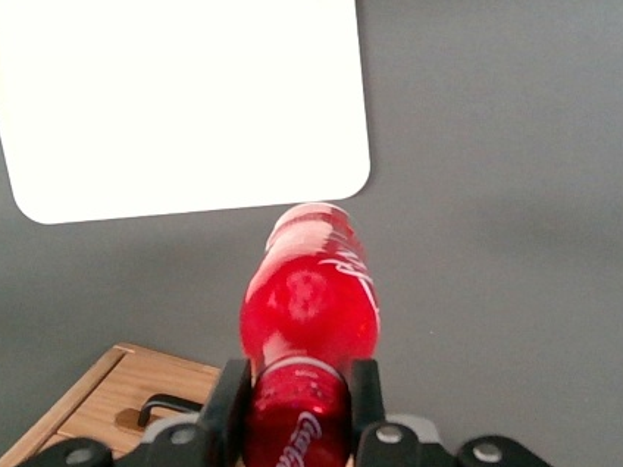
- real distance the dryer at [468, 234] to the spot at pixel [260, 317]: Not in this picture
- pixel of the bottle: [307, 312]
